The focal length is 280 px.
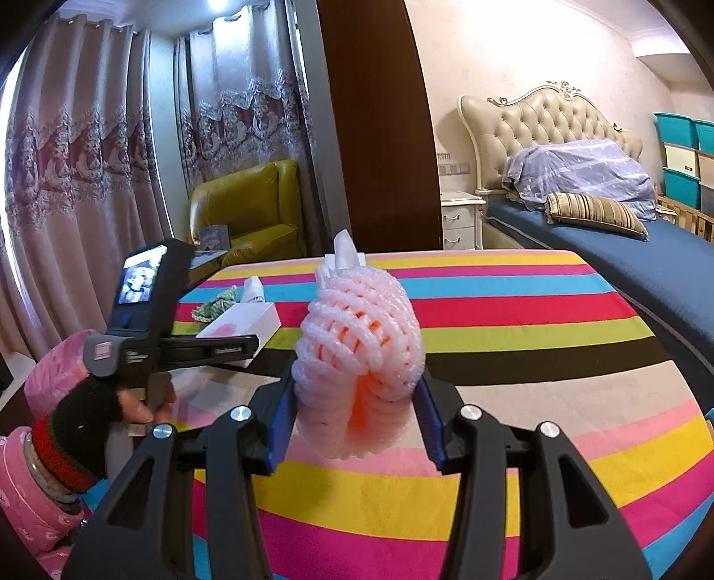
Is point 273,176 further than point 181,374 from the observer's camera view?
Yes

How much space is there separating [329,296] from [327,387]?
0.035m

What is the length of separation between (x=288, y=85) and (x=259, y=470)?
1.997 metres

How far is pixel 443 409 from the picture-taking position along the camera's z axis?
81 millimetres

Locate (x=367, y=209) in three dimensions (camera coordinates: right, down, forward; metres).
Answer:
(0.029, -0.238, 0.763)

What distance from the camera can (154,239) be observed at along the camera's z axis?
140.4 centimetres

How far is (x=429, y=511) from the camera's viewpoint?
12.3 centimetres

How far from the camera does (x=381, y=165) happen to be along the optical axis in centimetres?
70.5

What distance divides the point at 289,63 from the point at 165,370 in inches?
78.45

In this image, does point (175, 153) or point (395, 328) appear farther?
point (175, 153)

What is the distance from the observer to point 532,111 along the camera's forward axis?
4.465 feet

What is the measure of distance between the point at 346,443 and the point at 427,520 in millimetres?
80

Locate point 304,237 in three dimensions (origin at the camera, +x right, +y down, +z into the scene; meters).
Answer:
(-0.348, -0.371, 1.773)

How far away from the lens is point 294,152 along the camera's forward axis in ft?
5.329

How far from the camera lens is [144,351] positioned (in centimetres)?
13.9

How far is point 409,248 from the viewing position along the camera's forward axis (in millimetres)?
807

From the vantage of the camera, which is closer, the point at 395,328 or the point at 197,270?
the point at 395,328

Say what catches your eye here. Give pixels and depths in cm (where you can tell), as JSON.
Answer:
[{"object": "rumpled lilac quilt", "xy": [585, 172]}, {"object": "white nightstand", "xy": [462, 219], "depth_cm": 157.9}, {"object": "dark wooden panel", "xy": [379, 134], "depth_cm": 66.6}, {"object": "tufted cream headboard", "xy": [549, 125], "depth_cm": 137.4}, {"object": "striped pillow", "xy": [596, 213]}, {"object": "yellow leather armchair", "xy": [250, 205], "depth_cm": 150.9}]
